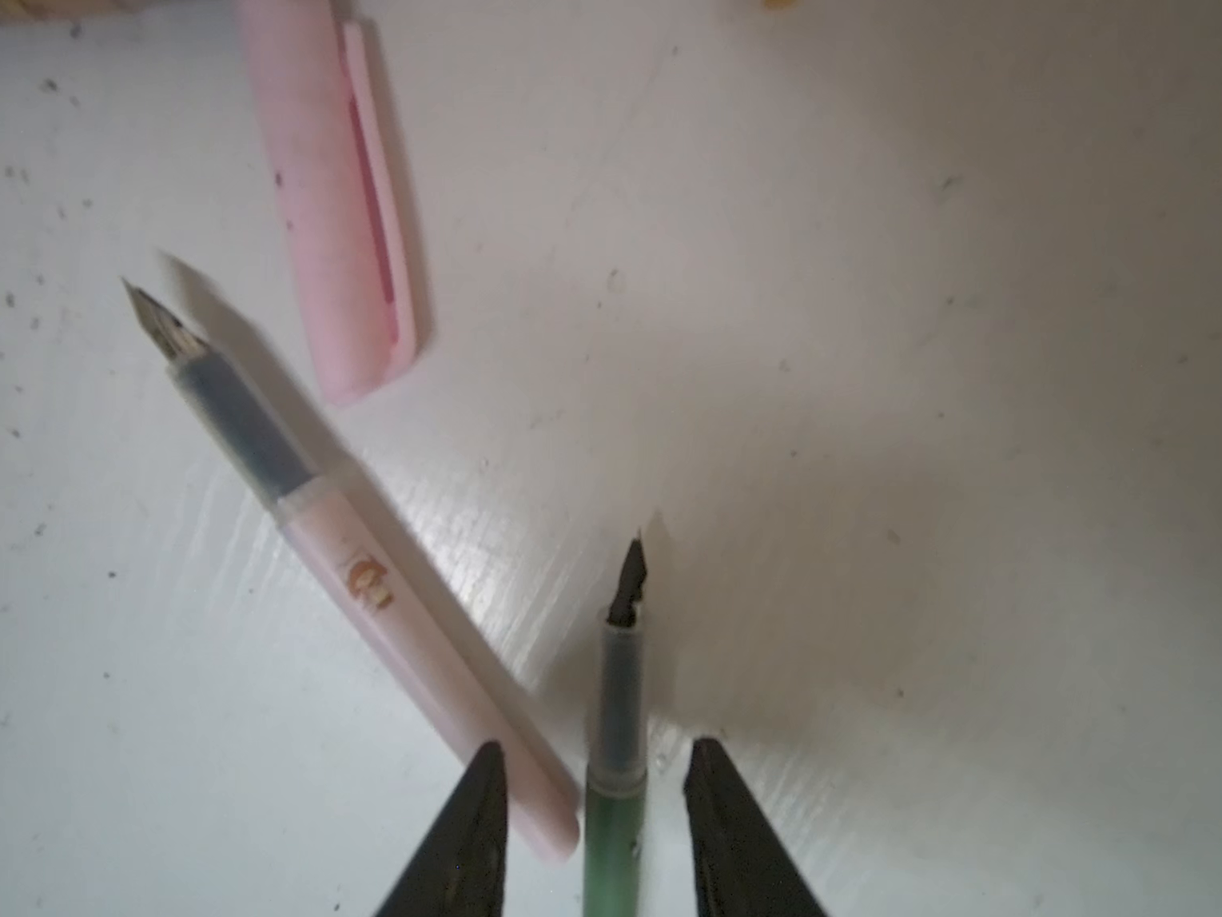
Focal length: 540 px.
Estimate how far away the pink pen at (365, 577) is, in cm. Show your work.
Real span ≈ 12.7 cm
Edge pixels: (141, 290), (575, 845)
Span in pixels = √((575 - 141)² + (845 - 290)²) = 705 px
Depth = focal length · real span / span in pixels = 540 · 12.7 / 705 = 9.7 cm
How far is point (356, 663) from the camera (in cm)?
10.7
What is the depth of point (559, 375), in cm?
9.3
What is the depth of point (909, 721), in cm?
10.3
